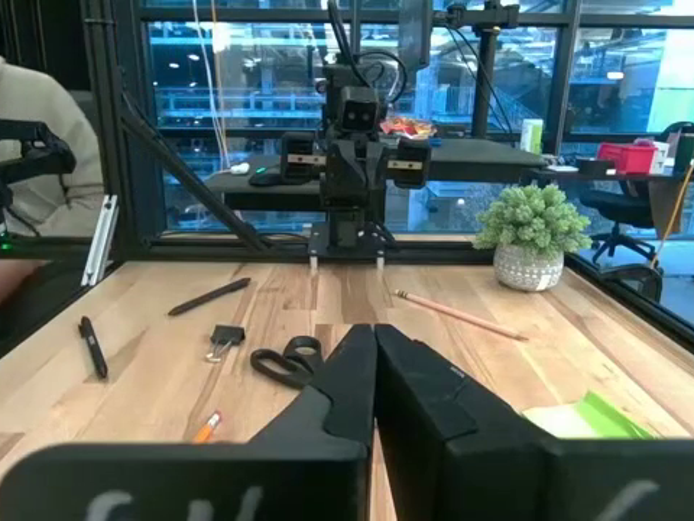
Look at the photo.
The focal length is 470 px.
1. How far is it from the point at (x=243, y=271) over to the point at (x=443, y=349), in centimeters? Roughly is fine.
34 centimeters
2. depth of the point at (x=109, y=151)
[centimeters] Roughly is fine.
69 centimeters
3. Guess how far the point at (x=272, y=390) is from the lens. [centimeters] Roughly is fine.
42 centimeters
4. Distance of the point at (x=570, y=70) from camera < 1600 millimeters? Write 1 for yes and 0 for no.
0
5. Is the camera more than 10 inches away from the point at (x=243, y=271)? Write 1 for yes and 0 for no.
1
